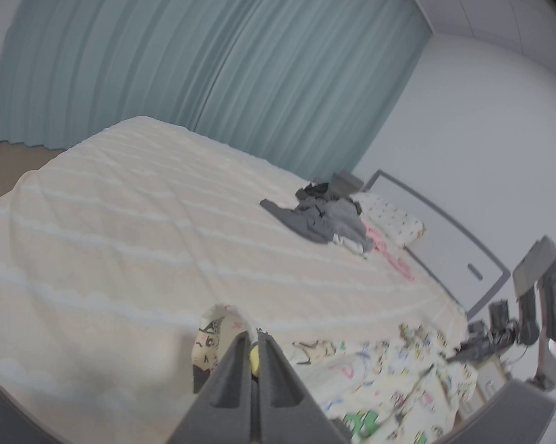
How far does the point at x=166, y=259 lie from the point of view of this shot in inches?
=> 7.5in from the camera.
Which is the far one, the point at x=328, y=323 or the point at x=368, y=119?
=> The more distant is the point at x=368, y=119.
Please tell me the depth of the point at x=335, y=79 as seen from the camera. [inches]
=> That's 55.4in.
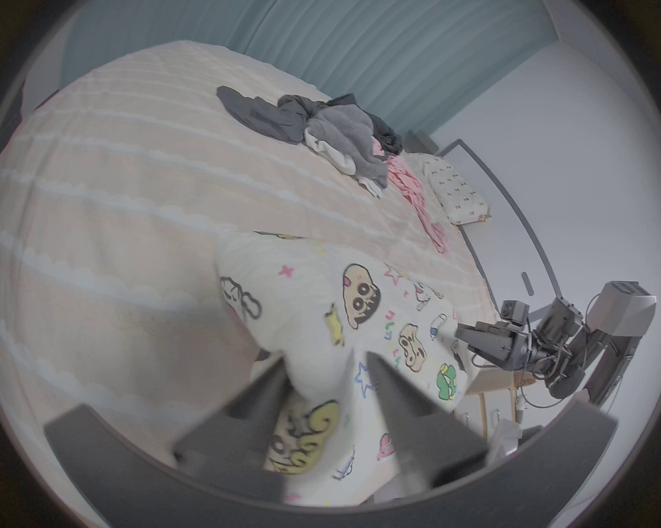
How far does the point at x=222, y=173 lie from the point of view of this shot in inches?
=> 6.9in from the camera.
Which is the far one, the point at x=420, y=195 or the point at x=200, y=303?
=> The more distant is the point at x=420, y=195.
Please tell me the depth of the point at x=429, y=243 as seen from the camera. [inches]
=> That's 18.8in.
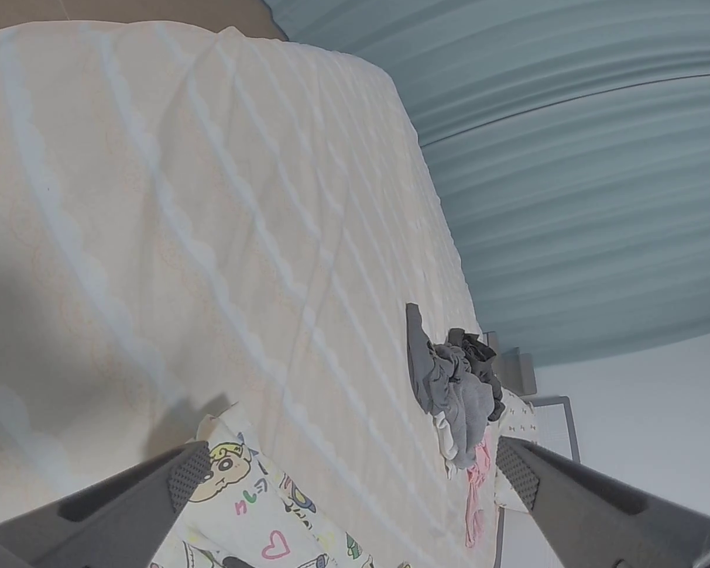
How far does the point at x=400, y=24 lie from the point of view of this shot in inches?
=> 42.3in from the camera.
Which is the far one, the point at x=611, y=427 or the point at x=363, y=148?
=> The more distant is the point at x=611, y=427.
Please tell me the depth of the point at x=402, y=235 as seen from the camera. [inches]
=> That's 25.3in.
